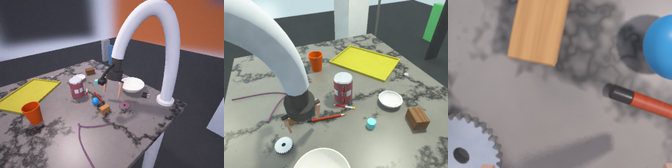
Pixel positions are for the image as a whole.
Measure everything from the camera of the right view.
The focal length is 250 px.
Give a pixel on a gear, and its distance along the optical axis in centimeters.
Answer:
(467, 139), 15.9 centimeters

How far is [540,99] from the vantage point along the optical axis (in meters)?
0.163

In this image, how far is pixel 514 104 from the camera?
0.537ft

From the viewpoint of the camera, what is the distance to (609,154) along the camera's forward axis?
0.169 m

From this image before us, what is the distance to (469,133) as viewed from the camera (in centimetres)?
15.8

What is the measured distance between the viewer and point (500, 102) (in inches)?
6.45

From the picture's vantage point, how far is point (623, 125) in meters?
0.164

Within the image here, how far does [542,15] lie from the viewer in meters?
0.121

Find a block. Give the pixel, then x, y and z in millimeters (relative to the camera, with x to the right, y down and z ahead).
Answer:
[540, 16], at (-10, -34, 121)
